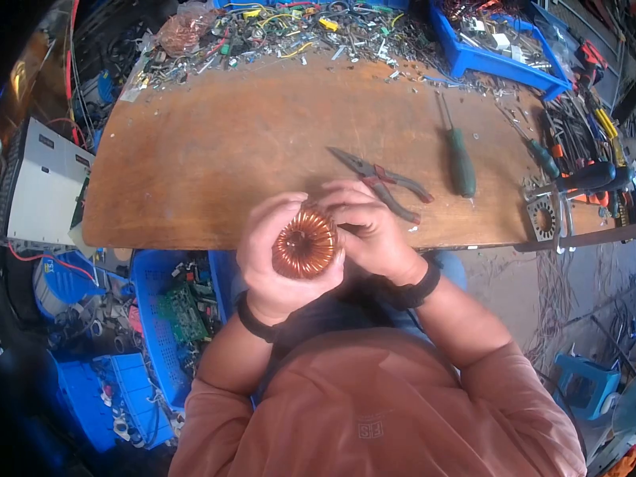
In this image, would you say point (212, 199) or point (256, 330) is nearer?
point (256, 330)

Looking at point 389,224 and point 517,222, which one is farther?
point 517,222

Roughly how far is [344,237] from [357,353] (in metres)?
0.157

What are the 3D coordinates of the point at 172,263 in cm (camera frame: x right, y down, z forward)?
(-72.6, 12.5, 105.3)

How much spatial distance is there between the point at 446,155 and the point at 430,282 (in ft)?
0.646

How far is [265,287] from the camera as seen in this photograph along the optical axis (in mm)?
193

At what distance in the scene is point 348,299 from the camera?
1.618 ft

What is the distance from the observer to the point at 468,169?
290 mm

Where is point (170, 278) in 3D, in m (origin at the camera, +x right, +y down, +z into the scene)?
(-0.657, 0.174, 0.929)

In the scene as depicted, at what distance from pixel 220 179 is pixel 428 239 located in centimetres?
31.4

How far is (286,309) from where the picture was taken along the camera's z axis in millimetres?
225

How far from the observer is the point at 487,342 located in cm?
24.1

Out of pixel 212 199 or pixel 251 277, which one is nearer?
pixel 251 277

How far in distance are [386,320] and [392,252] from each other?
249 millimetres

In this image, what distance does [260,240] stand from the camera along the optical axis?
16.9 cm

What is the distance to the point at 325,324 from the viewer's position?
45.9 cm

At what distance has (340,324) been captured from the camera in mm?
456

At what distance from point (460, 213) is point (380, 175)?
134mm

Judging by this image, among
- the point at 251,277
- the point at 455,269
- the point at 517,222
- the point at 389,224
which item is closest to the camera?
the point at 251,277

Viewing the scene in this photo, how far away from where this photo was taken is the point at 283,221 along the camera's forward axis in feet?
0.567

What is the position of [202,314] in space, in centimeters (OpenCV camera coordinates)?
(-43.1, 27.6, 80.1)

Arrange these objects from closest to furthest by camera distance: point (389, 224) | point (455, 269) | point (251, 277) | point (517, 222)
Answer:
point (251, 277)
point (389, 224)
point (517, 222)
point (455, 269)

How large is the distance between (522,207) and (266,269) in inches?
16.02
